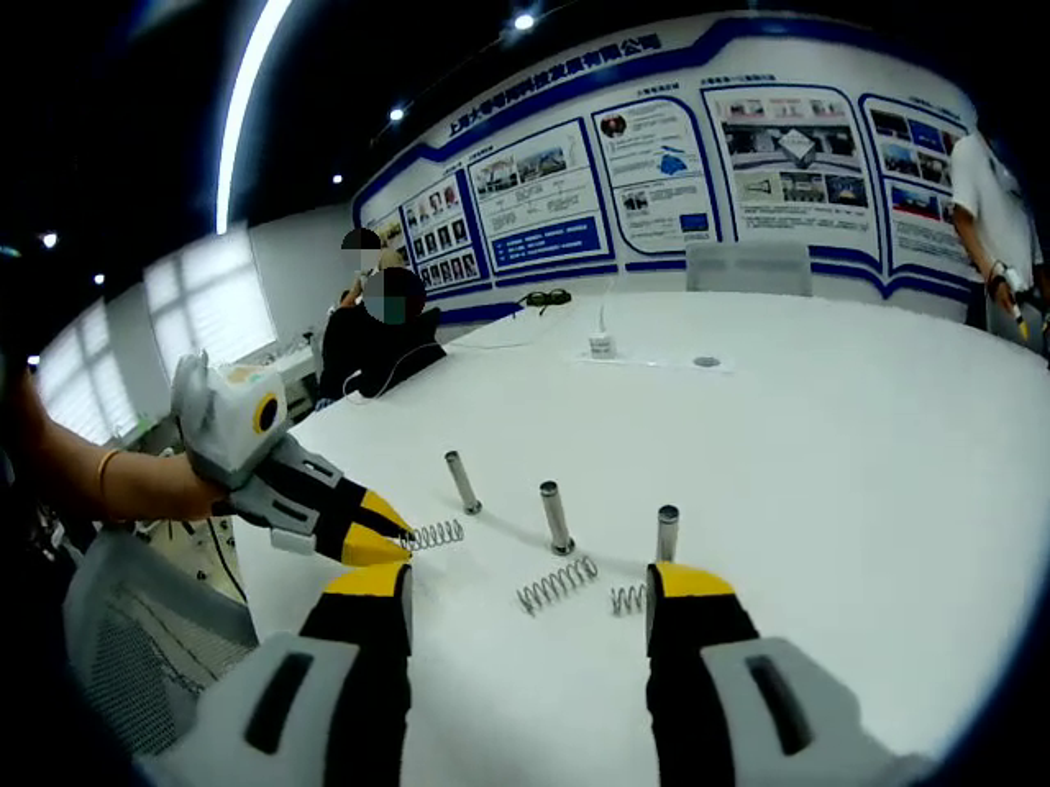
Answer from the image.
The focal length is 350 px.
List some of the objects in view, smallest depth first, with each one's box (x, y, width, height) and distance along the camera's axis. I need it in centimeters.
- metal pin: [656, 505, 23, 57]; 16.3 cm
- metal pin: [540, 480, 36, 76]; 22.2 cm
- metal pin: [445, 451, 37, 64]; 28.2 cm
- grey mesh chair: [686, 241, 126, 56]; 85.7 cm
- blue white poster: [592, 97, 123, 157]; 161.7 cm
- blue white poster: [469, 120, 140, 152]; 228.7 cm
- blue white poster: [404, 174, 77, 118]; 307.9 cm
- blue white poster: [368, 210, 42, 56]; 353.0 cm

